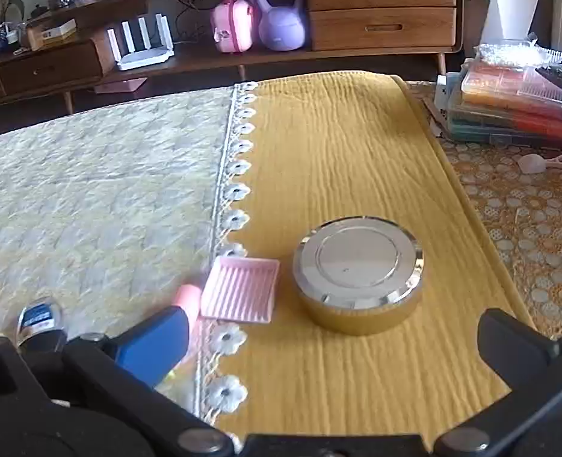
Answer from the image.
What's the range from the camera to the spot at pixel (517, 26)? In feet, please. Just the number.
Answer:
4.2
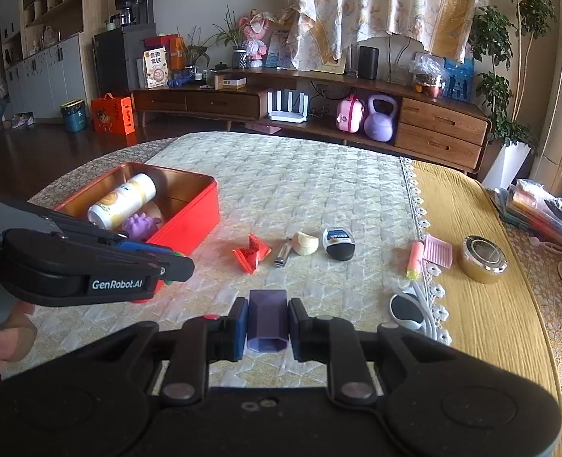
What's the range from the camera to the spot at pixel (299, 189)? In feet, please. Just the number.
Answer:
1.6
